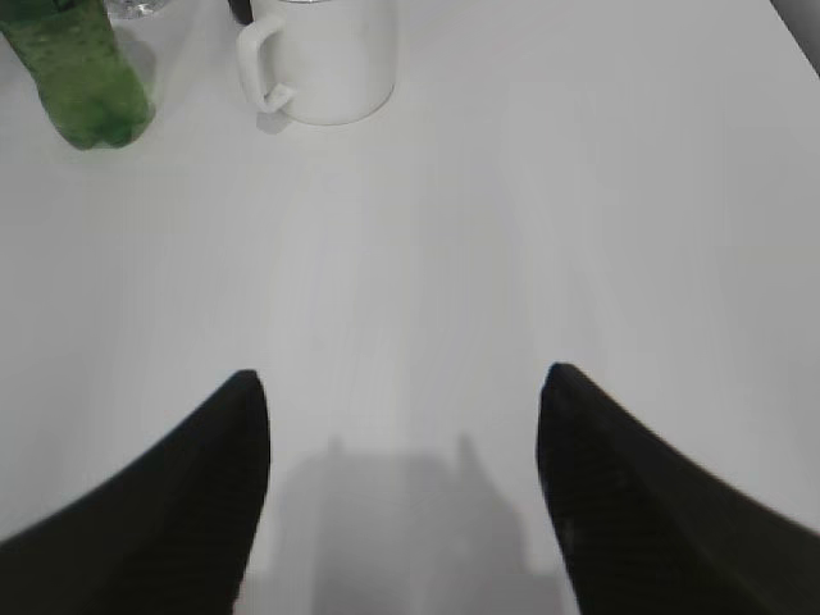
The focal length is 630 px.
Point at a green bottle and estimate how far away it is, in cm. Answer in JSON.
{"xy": [92, 95], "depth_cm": 36.7}
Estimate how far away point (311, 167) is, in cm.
37.4
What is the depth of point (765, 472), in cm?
26.3
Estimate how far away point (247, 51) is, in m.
0.341
